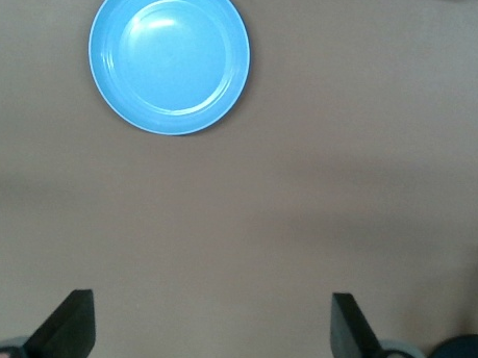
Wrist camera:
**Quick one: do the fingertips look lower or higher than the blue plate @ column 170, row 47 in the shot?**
lower

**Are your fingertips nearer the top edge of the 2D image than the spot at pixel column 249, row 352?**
yes

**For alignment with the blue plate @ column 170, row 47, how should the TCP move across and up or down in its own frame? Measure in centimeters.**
7.9 cm left, 15.6 cm up

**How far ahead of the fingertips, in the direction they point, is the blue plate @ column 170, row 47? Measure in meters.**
0.370 m

